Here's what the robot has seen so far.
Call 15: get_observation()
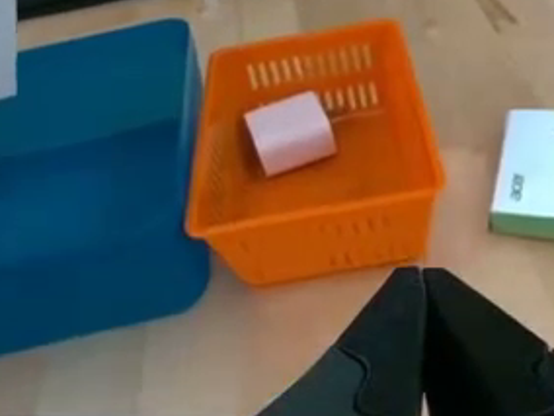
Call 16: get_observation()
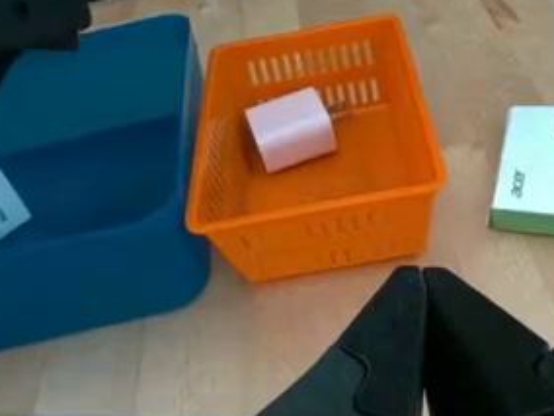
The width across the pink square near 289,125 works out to 4.6cm.
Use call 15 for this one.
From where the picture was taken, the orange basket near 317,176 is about 36.2cm away.
